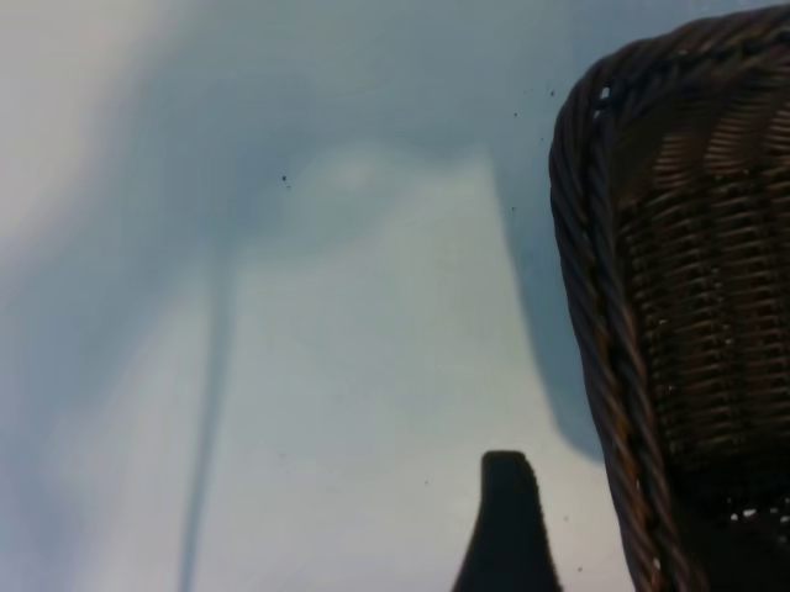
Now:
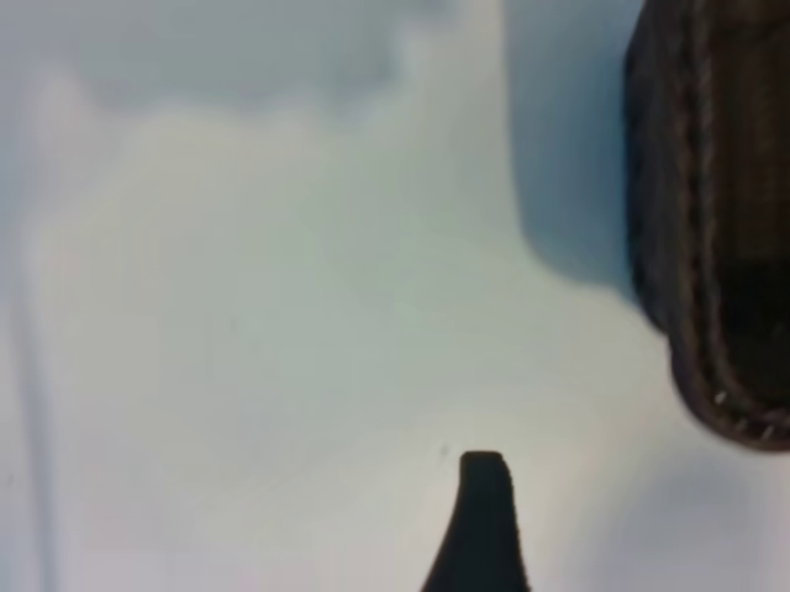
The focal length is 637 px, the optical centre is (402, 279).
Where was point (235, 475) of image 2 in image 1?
[438, 286]
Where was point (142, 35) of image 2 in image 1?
out of view
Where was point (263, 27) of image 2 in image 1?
out of view
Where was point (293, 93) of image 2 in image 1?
out of view
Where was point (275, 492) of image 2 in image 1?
[470, 316]
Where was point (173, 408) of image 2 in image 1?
[402, 204]
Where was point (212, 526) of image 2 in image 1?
[401, 328]
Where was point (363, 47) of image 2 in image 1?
out of view
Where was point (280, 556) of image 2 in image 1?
[454, 381]
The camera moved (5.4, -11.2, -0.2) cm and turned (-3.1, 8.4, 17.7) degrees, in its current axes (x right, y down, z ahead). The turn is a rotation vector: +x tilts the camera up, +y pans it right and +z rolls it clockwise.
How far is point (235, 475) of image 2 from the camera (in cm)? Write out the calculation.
Same point in image 1: (438, 286)
Lens distortion: small
Without the rotation = (438, 286) rotated by (3.1, -8.4, -17.7) degrees = (341, 255)
Disparity in y = 255 - 475 = -220 px
Pixels from centre = 255 - 279 = -24 px
Depth = (focal length × move down - pixels from centre × move ahead) / disparity = (637 × (-11.2) - (-24) × (-0.2)) / (-220) = (-7134.4 - 4.8) / (-220) = -7139.2 / (-220) = 32.5 cm
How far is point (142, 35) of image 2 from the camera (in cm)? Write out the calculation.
Same point in image 1: out of view, so can't triangulate
Depth ≈ 30.9 cm
